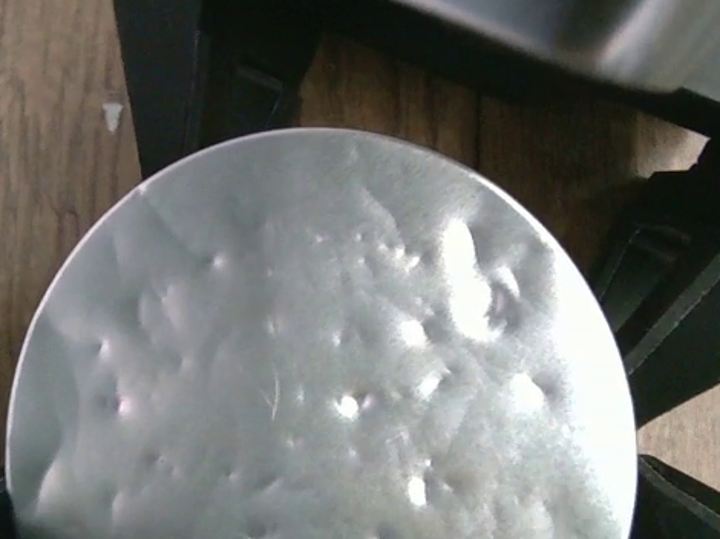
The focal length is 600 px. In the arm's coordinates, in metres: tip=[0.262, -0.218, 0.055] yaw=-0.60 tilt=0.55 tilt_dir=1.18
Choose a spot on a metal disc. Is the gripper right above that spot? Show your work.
Metal disc: at (324, 406)
Where the gripper would land: (331, 496)
Gap right in the picture ≈ 0.001 m
Gap up in the picture ≈ 0.016 m
Picture right, in the arm's axes = (cos(yaw), sin(yaw)) = (cos(-0.60), sin(-0.60)) = (0.825, -0.565)
Picture up, in the arm's axes = (-sin(yaw), cos(yaw)) = (0.565, 0.825)
Move = gap right × picture right + gap up × picture up = 0.001 × (0.825, -0.565) + 0.016 × (0.565, 0.825) = (0.010, 0.013) m
New position = tip + move = (0.262, -0.218) + (0.010, 0.013) = (0.272, -0.205) m
Length of the move = √(0.010² + 0.013²) = 0.016 m
Lined up (within 0.02 m)? 0.016 < 0.02, so yes
